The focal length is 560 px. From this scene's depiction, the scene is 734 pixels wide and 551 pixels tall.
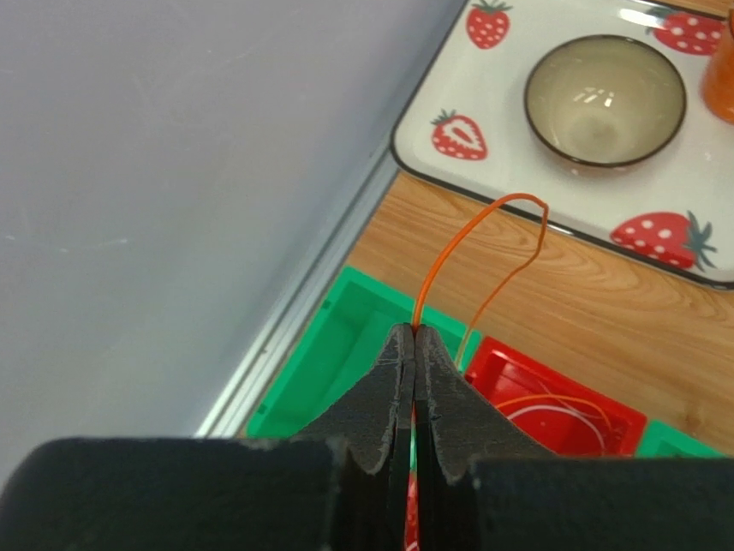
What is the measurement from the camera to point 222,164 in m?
0.422

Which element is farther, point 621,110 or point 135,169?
point 621,110

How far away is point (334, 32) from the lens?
0.464 metres

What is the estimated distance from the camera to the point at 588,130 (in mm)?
486

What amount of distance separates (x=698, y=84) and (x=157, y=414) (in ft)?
1.872

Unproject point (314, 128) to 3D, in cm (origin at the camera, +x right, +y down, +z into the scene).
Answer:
(-4.5, -13.1, 50.1)

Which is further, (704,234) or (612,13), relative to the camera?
(612,13)

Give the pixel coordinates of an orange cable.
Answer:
[513, 196]

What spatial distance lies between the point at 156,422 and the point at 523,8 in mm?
536

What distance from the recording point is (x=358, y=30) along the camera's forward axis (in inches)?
19.35

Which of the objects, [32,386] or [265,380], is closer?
[32,386]

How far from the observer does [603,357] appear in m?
0.436

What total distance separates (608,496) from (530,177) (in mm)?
500

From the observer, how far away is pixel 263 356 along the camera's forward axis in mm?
545

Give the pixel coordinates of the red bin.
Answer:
[505, 368]

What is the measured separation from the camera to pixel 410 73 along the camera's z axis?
588 millimetres

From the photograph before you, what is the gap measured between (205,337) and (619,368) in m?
0.351

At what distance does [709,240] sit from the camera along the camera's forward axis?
0.442 meters

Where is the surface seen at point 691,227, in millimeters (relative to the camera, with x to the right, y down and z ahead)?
(277, -41, 449)
